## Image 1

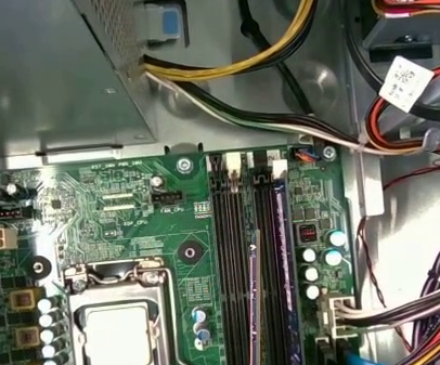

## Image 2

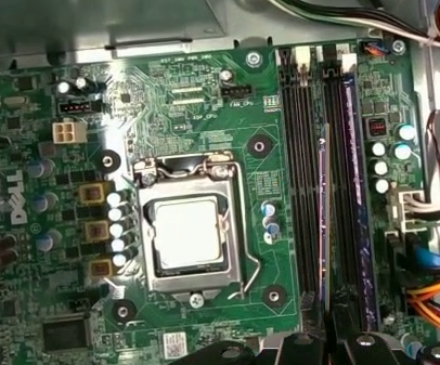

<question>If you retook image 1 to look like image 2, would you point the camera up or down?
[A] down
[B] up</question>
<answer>[A]</answer>
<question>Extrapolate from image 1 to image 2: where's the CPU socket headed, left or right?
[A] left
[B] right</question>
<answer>[B]</answer>
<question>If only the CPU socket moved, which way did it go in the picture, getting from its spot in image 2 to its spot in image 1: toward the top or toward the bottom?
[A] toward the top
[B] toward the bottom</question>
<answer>[B]</answer>
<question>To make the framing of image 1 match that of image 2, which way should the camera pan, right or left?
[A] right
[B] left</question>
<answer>[B]</answer>
